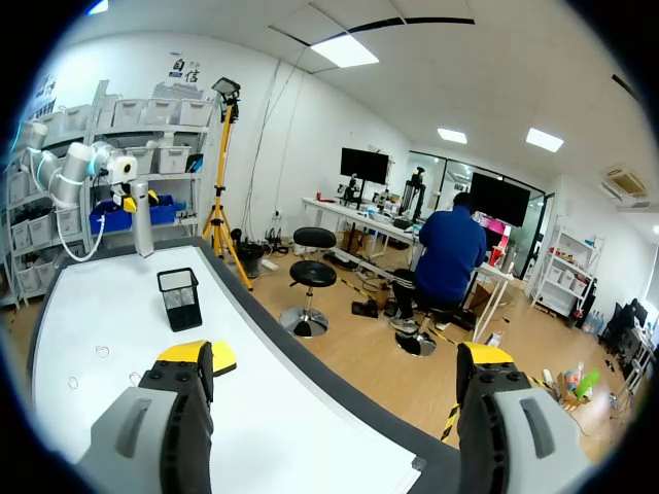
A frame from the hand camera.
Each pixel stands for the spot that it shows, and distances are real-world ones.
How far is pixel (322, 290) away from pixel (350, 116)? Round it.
3.1 meters
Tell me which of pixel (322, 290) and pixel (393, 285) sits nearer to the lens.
pixel (393, 285)
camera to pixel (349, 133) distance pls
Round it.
3.5 meters
